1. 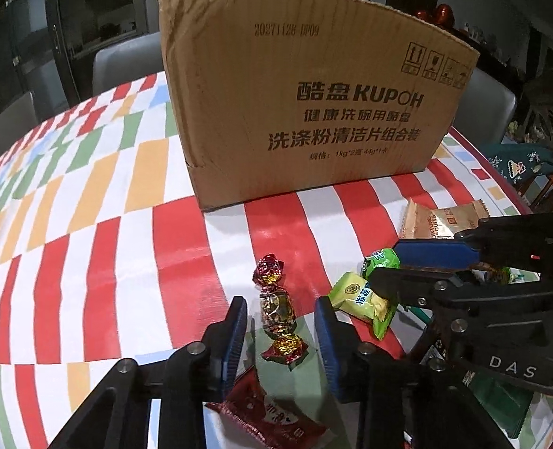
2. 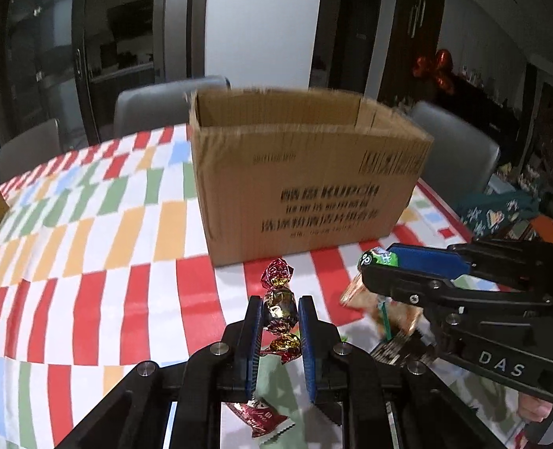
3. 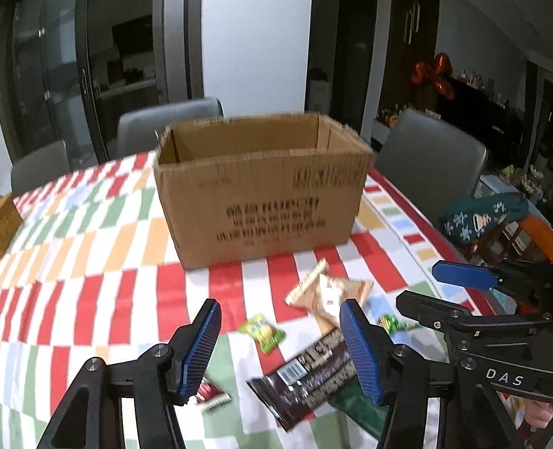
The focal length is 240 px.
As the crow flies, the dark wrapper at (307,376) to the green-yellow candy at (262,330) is 7 cm.
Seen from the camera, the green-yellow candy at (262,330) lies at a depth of 23 cm.
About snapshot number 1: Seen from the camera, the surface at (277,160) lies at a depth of 16 cm.
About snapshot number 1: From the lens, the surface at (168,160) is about 22 cm away.
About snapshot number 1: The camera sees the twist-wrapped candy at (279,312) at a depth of 12 cm.
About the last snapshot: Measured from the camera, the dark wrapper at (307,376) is 19 cm away.
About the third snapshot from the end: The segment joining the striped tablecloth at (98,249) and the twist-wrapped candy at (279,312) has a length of 15 cm.
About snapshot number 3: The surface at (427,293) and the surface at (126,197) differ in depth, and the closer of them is the surface at (427,293).
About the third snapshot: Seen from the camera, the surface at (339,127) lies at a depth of 31 cm.
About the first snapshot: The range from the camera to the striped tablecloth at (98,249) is 16 cm.
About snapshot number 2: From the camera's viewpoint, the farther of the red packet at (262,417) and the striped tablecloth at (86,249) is the striped tablecloth.
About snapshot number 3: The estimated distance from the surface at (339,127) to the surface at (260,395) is 33 cm.
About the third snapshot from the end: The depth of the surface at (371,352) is 7 cm.
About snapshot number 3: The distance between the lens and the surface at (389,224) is 39 cm.
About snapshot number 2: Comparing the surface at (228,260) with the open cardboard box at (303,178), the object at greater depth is the surface at (228,260).
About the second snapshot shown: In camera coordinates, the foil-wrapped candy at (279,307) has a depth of 12 cm.
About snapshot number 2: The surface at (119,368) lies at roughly 16 cm from the camera.
